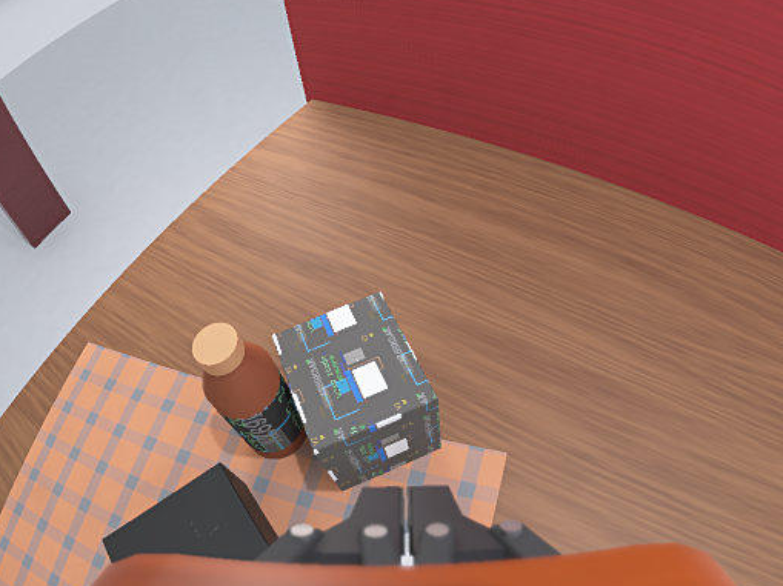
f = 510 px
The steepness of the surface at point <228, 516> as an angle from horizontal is 0°.
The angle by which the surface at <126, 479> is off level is 0°.
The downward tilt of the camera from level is 52°.
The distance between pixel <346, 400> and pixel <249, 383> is 6.1 centimetres.
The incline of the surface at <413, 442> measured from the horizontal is 90°.
